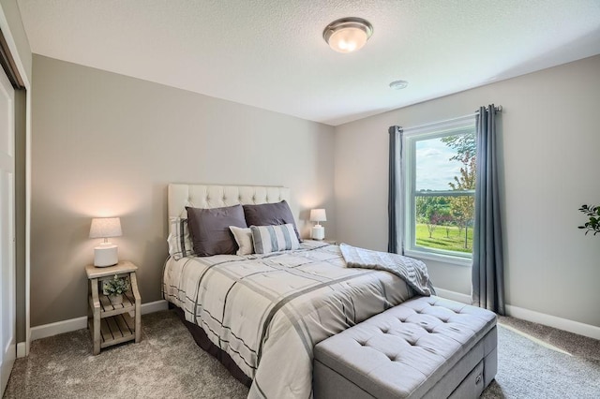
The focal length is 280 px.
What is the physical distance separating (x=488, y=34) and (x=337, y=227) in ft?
10.5

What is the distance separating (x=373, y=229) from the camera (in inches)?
162

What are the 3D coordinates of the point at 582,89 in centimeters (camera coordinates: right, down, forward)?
(247, -96, 248)

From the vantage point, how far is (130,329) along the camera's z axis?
243 centimetres

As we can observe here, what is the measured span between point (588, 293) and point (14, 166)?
464cm

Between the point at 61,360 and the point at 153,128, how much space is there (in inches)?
83.0

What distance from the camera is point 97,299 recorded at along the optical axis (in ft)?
7.29

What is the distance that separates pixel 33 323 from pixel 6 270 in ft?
2.87

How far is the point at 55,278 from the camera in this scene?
2467 millimetres

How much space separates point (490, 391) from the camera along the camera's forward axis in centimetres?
175

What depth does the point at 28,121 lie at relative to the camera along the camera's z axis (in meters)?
2.09

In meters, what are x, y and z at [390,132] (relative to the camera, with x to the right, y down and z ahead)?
(1.22, -0.91, 3.84)

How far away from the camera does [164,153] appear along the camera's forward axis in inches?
119

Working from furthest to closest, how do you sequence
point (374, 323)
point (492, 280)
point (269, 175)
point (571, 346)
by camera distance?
point (269, 175), point (492, 280), point (571, 346), point (374, 323)

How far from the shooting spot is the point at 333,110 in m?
3.93

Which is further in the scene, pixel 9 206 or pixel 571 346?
pixel 571 346

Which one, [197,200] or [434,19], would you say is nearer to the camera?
[434,19]

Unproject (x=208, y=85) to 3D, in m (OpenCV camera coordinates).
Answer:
(-0.98, -1.22, 3.04)

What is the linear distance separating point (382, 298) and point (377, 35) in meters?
1.91

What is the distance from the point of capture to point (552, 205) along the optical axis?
2.64m

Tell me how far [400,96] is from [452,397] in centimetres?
298

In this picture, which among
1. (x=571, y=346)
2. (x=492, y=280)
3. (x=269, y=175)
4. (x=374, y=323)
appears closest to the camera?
(x=374, y=323)

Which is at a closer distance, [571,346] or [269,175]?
[571,346]
